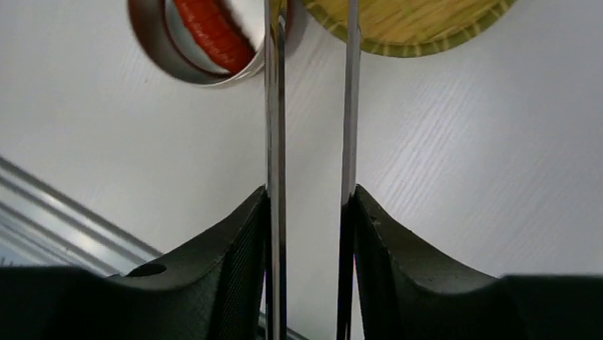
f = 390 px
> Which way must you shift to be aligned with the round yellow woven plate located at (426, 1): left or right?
right
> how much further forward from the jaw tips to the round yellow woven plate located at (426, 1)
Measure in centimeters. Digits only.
17.5
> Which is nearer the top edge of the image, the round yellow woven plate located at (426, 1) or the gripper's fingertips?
the round yellow woven plate located at (426, 1)
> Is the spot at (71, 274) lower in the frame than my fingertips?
yes
